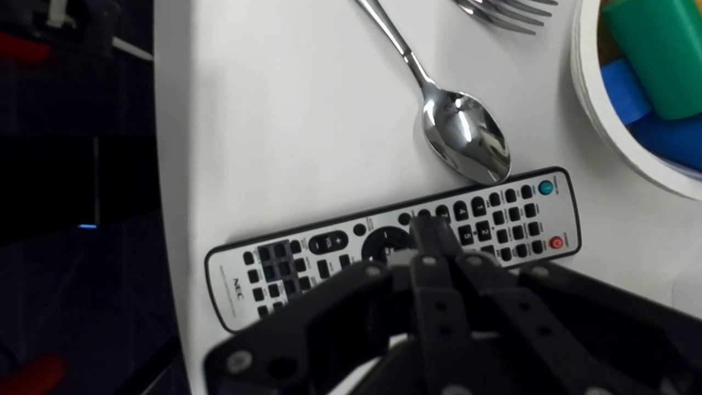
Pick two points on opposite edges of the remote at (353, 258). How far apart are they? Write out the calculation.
Actual size ≈ 20.7 cm
Opposite edges: (209, 292), (577, 207)
Size in pixels = √((577 − 209)² + (292 − 207)²) = 378 px
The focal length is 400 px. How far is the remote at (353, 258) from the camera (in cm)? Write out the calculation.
Depth = focal length × actual size ÷ size in pixels = 400 × 20.7 ÷ 378 = 21.9 cm
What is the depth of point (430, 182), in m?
0.238
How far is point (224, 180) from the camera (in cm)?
23.8
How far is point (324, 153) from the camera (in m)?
0.237
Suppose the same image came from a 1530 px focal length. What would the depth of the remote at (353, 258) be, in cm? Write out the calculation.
Depth = focal length × actual size ÷ size in pixels = 1530 × 20.7 ÷ 378 = 83.8 cm
